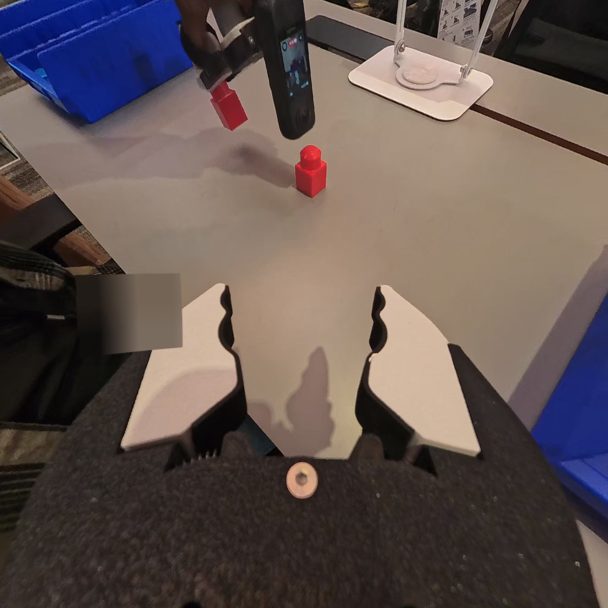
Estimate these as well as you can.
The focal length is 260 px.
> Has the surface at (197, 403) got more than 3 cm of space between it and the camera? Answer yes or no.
yes
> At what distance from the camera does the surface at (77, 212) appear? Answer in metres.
Depth: 0.375 m.
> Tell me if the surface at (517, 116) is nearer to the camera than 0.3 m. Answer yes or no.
no
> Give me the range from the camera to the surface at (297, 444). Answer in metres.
That's 0.240 m.
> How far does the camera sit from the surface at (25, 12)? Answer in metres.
Close to 0.456 m.
